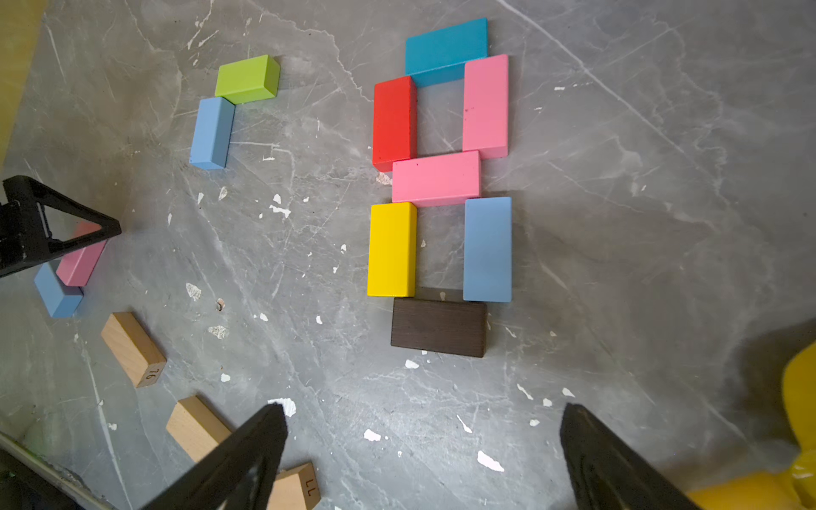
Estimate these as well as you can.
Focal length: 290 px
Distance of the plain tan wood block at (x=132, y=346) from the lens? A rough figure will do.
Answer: About 26 cm.
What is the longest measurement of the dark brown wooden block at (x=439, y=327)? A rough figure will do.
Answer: About 6 cm.
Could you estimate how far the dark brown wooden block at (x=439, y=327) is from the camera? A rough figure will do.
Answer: About 18 cm.
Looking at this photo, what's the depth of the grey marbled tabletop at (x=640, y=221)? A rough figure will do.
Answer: About 17 cm.
